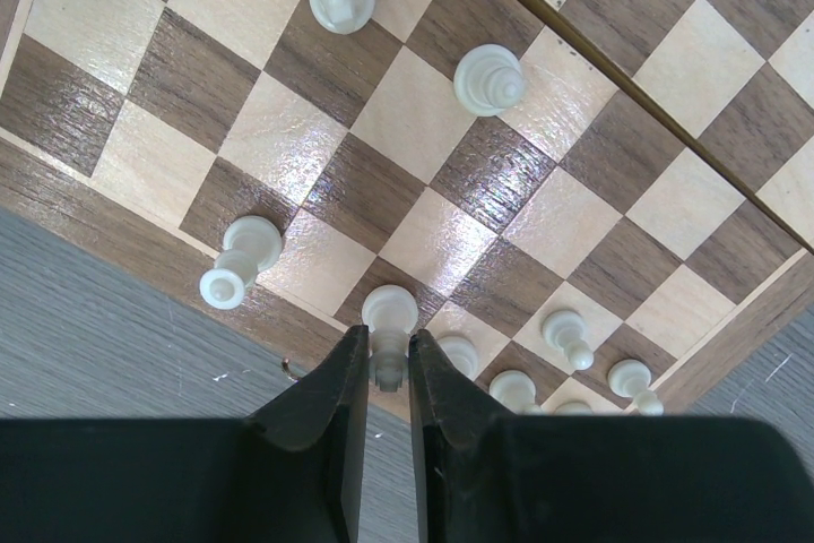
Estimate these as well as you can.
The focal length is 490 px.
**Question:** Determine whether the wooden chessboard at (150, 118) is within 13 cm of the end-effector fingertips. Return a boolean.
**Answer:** true

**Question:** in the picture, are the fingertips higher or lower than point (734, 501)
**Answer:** higher

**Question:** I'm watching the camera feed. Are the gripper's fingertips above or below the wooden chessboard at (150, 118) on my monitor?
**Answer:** below

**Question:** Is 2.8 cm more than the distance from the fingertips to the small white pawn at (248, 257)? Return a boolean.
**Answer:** false

